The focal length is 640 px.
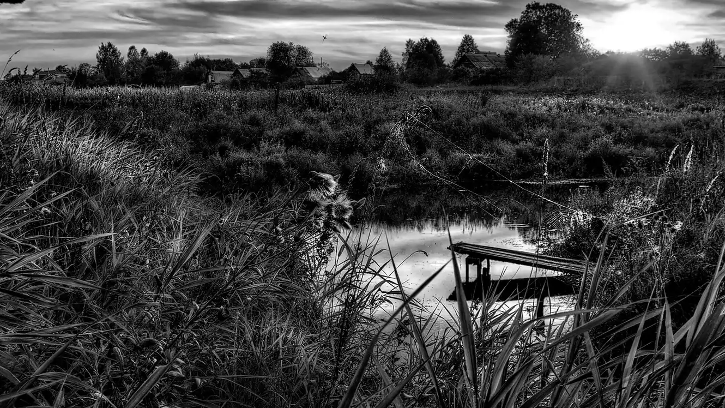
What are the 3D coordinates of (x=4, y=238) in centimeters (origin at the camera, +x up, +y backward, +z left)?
(-14, -262, 142)

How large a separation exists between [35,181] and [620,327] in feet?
11.8

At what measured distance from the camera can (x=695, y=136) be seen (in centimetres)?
1805

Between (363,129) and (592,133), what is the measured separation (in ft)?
22.0

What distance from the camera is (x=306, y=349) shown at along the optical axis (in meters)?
3.18

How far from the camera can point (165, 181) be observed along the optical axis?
256 inches

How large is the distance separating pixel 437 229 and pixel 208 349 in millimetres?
7961

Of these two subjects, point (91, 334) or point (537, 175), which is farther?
point (537, 175)

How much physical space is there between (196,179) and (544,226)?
201 inches

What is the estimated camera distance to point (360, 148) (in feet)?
57.0

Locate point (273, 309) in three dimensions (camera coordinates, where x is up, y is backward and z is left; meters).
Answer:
(-0.61, -3.81, 0.52)

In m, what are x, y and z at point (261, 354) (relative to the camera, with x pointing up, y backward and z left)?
(-0.70, -3.08, 0.47)

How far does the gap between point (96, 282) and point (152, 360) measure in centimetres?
82

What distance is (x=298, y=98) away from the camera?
2247cm

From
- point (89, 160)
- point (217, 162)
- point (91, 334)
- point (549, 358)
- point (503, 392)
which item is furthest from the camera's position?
point (217, 162)

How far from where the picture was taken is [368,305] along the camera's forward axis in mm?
3983

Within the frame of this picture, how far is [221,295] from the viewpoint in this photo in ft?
9.43

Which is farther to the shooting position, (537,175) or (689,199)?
(537,175)

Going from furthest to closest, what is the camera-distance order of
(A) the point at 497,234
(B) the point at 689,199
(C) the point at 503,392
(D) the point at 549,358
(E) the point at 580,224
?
(A) the point at 497,234
(E) the point at 580,224
(B) the point at 689,199
(D) the point at 549,358
(C) the point at 503,392

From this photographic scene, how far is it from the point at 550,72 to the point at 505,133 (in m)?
26.1

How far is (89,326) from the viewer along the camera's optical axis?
2.37 metres

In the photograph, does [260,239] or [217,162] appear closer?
[260,239]

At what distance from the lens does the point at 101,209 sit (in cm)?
392
